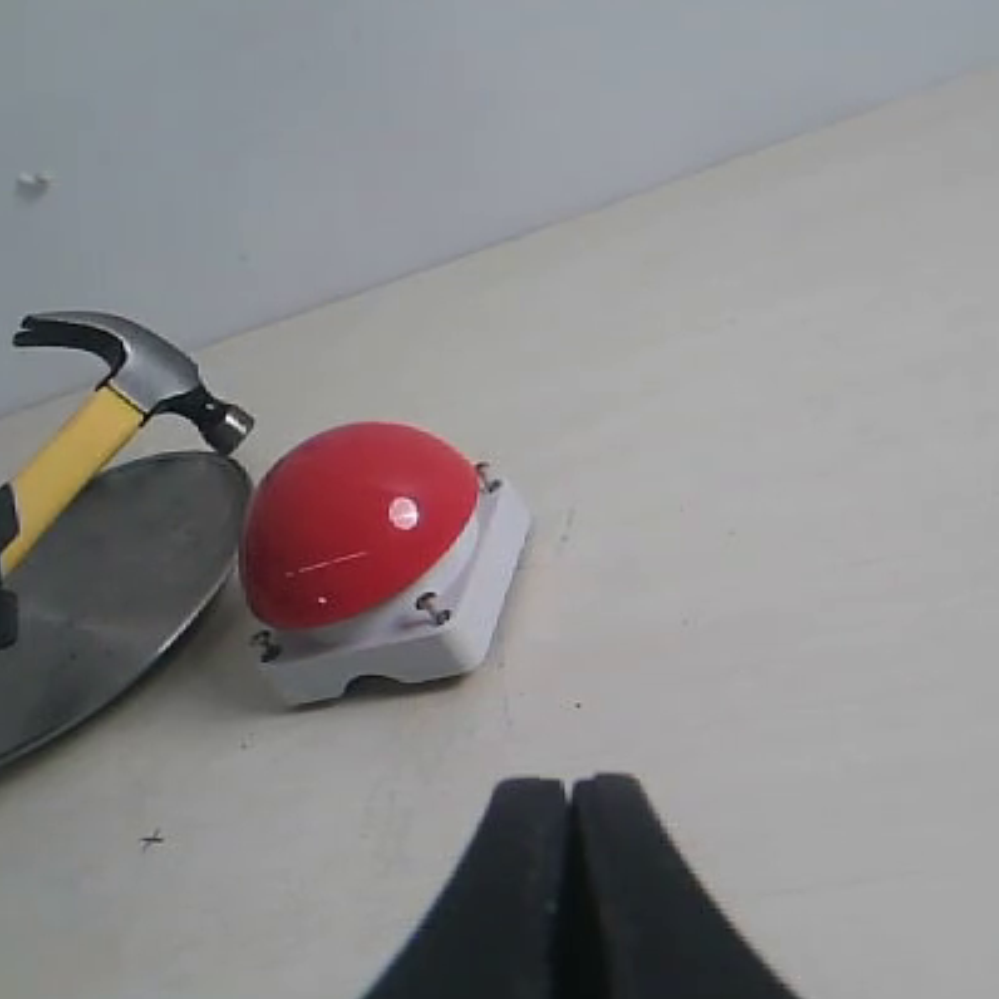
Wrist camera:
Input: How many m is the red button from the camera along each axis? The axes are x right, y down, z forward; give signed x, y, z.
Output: (-0.063, -0.007, 0.411)
